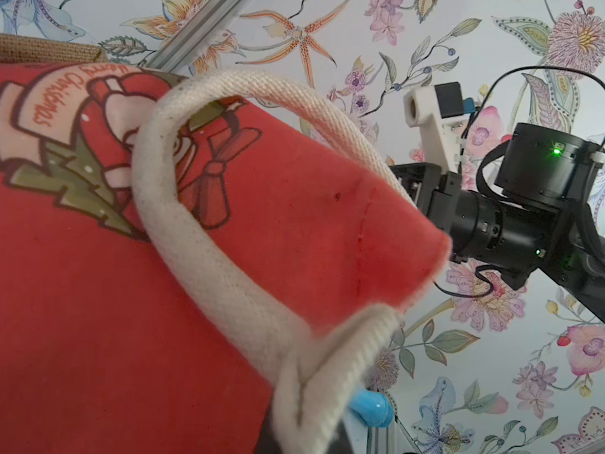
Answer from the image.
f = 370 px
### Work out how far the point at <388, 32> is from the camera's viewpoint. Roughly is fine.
0.65 metres

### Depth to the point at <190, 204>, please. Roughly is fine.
0.12 metres

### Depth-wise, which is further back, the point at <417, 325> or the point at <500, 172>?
the point at <417, 325>

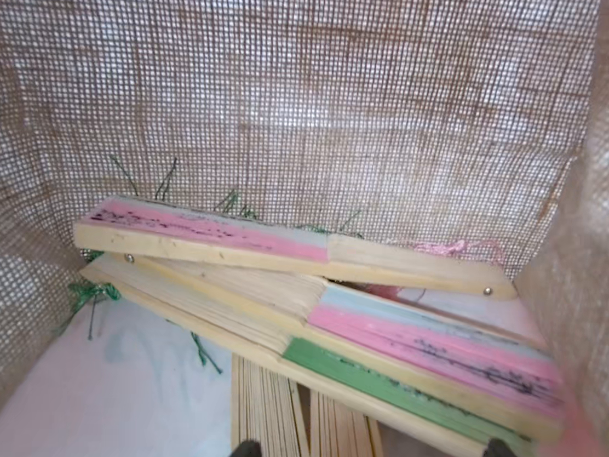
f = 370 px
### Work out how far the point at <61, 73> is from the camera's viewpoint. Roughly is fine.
0.18 metres

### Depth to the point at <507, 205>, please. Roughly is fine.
0.19 metres

